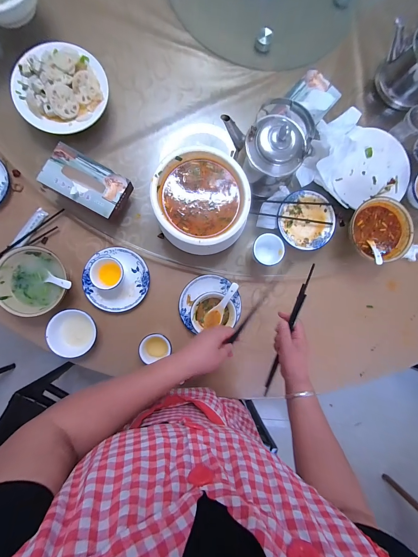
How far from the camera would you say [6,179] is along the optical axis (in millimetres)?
590

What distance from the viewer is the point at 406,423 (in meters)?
1.498

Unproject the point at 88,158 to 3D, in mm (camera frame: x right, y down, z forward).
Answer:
(-280, -278, 543)

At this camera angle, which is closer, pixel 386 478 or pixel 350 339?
pixel 350 339

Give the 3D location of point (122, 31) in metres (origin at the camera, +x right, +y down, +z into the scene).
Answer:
(-0.240, -0.685, 0.649)

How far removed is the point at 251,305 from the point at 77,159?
0.549 m

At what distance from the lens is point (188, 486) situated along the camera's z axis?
214mm

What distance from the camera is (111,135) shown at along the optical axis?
0.627 metres

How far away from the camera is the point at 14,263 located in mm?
553

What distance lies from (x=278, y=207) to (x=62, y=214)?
1.835 feet

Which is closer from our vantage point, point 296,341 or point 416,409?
point 296,341

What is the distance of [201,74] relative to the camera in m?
0.648

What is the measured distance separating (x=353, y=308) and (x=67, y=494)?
738mm

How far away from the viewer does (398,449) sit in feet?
4.831

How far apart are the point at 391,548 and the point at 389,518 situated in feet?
5.392

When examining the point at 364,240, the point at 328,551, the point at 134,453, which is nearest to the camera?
the point at 328,551

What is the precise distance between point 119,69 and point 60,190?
391mm

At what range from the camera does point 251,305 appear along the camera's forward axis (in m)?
0.633

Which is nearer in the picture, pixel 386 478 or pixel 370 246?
pixel 370 246

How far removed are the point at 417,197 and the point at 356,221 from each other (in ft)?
0.605

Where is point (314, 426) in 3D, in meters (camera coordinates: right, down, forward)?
(0.183, 0.256, 0.403)

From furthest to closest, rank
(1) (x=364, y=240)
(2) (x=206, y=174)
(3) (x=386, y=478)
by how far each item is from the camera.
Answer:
(3) (x=386, y=478)
(1) (x=364, y=240)
(2) (x=206, y=174)

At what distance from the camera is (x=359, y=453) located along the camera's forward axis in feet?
4.833
